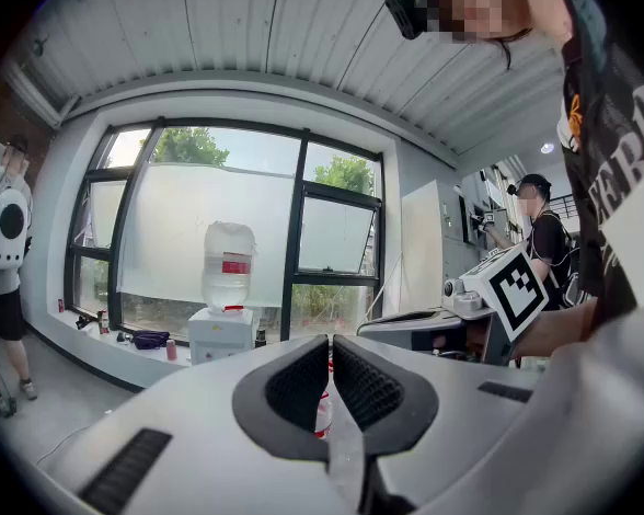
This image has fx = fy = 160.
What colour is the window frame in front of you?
Black
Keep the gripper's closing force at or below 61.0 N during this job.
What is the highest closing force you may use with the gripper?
61.0 N
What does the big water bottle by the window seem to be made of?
It seems to be made of clear plastic.
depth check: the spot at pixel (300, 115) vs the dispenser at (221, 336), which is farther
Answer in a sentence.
In this photo, of the spot at pixel (300, 115) and the dispenser at (221, 336), the more distant one is the spot at pixel (300, 115).
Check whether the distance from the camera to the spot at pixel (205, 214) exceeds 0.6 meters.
Yes.
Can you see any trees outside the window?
Yes, there are trees.
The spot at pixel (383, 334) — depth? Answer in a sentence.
The distance from the camera to the spot at pixel (383, 334) is 0.16 meters.
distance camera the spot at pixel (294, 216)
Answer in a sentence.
The camera's distance to the spot at pixel (294, 216) comes out to 1.42 meters.
